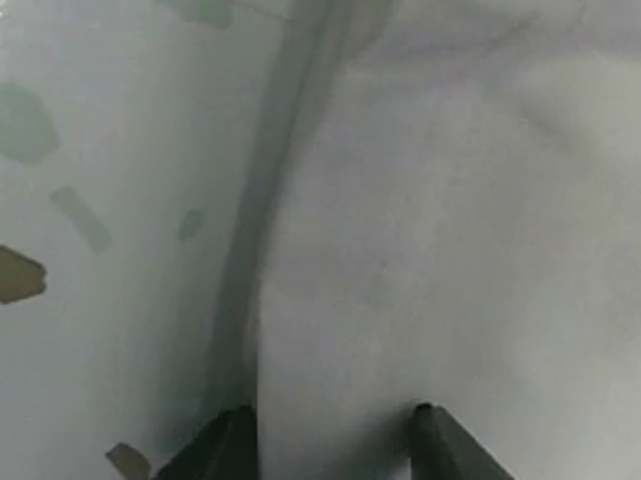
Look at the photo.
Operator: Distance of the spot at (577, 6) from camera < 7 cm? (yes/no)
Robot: No
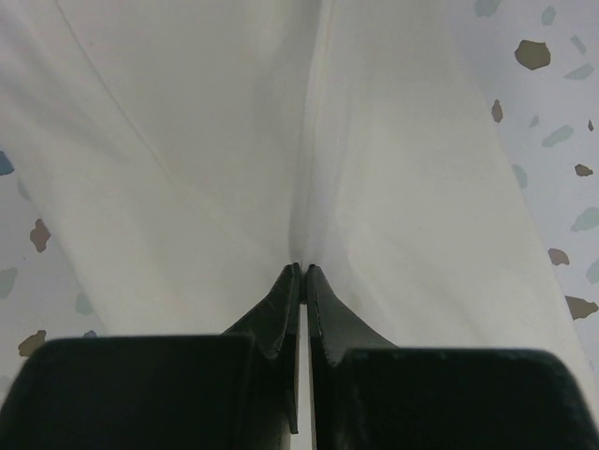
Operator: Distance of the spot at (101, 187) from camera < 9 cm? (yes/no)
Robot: No
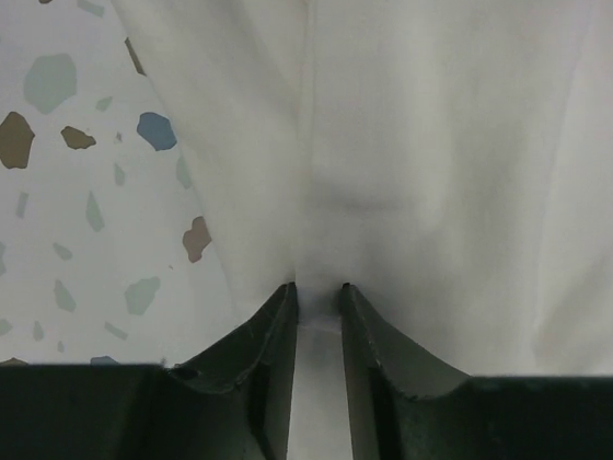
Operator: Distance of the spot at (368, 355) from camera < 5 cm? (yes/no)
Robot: No
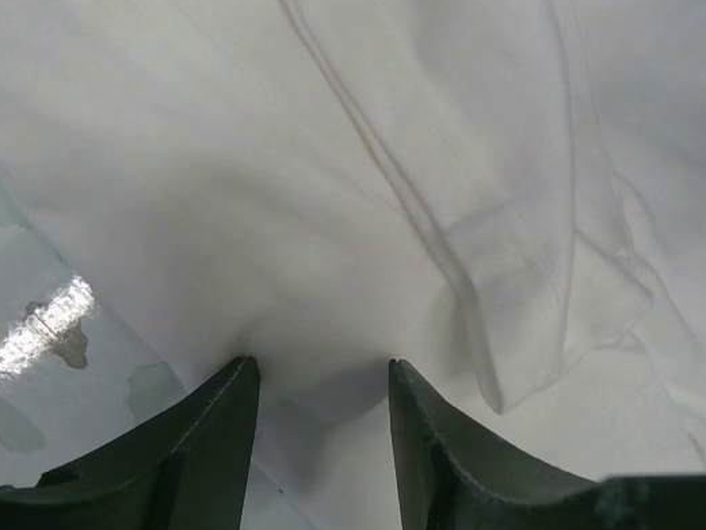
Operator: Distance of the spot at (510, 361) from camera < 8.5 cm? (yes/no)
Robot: No
